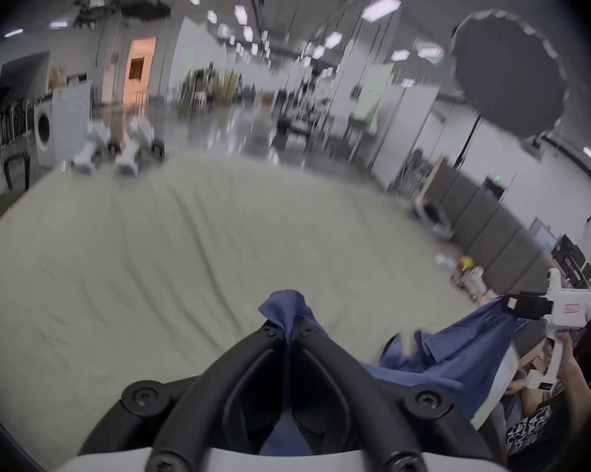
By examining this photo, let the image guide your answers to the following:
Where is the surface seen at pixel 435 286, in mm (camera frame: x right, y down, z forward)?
(464, 169, 544)

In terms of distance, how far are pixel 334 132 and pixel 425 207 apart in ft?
14.18

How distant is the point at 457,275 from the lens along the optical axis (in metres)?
0.65

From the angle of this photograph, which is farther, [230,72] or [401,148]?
[230,72]

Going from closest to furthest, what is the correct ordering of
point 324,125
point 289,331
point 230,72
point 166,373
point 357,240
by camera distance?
point 289,331
point 166,373
point 357,240
point 324,125
point 230,72

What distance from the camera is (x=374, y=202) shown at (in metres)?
0.91

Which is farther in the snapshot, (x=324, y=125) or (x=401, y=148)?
(x=324, y=125)

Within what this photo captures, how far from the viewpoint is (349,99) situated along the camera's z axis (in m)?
4.63

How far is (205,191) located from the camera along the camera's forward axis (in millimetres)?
538

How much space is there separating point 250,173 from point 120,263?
561 millimetres

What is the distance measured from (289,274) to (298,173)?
0.60 m

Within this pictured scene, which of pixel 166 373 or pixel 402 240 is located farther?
pixel 402 240

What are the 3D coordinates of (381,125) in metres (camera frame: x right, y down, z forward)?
(1.643, -2.079, 3.162)

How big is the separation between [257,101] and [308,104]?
303.7 centimetres

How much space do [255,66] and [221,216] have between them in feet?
22.20

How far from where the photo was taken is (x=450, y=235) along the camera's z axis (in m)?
0.82

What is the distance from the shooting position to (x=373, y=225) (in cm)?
71.4

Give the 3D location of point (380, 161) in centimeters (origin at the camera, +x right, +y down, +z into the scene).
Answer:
(148.9, -129.3, 309.8)

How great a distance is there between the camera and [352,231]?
2.054 ft

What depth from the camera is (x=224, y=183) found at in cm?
60.8

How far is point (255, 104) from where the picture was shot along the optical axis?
17.677 ft

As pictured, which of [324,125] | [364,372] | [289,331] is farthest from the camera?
[324,125]

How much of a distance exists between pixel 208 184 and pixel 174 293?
1.300 ft
